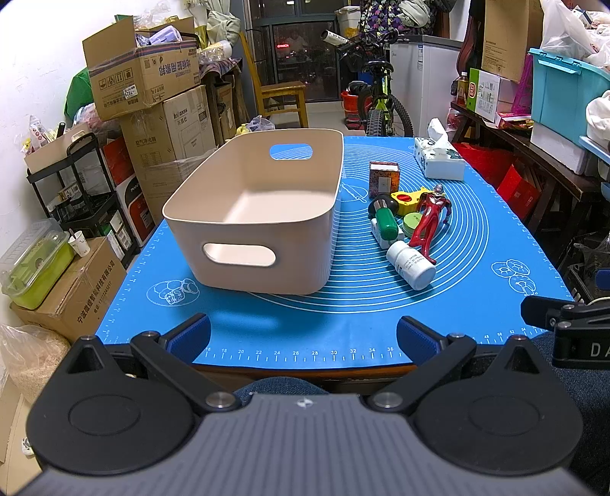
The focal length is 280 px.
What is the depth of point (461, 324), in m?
0.287
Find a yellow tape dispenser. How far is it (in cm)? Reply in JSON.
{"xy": [408, 200], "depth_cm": 44.9}
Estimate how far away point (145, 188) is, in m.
1.100
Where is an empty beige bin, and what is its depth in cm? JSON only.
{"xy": [263, 213], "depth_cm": 48.4}
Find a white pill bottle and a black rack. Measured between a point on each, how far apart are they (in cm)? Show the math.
White pill bottle: at (412, 263), depth ≈ 32.1 cm
Black rack: at (76, 198), depth ≈ 86.9 cm
Offset across the image ≈ 110.0 cm
Depth offset = 86.9 - 32.1 = 54.8 cm
Straight-line distance = √(offset across the image² + depth offset²) = √(110.0² + 54.8²) = 122.9 cm
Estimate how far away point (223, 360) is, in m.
0.278
